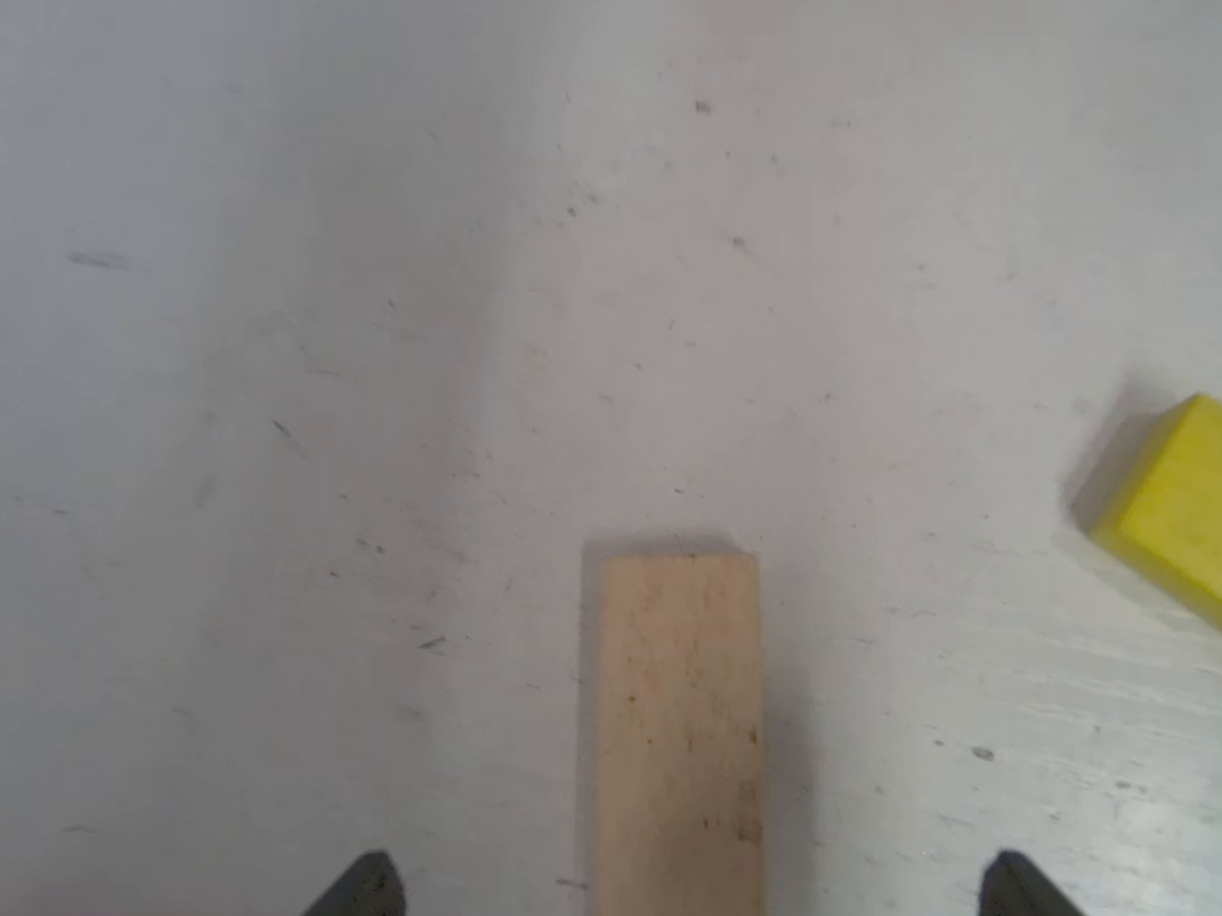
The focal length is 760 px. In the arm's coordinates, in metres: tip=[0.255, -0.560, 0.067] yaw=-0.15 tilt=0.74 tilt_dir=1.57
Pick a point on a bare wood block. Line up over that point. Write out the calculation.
Bare wood block: pixel (680, 715)
Where the gripper would land: (691, 807)
Offset right in the image: about -0.001 m
Offset up in the image: about 0.015 m
Image right, in the arm's axes = (cos(yaw), sin(yaw)) = (cos(-0.15), sin(-0.15)) = (0.989, -0.149)
Image up, in the arm's axes = (-sin(yaw), cos(yaw)) = (0.149, 0.989)
Move = offset right * image right + offset up * image up = -0.001 * (0.989, -0.149) + 0.015 * (0.149, 0.989) = (0.001, 0.015) m
New position = tip + move = (0.255, -0.560) + (0.001, 0.015) = (0.256, -0.545) m
Length of the move = sqrt(0.001^2 + 0.015^2) = 0.015 m
Lined up already (within 0.02 m)? 0.015 < 0.02, so yes
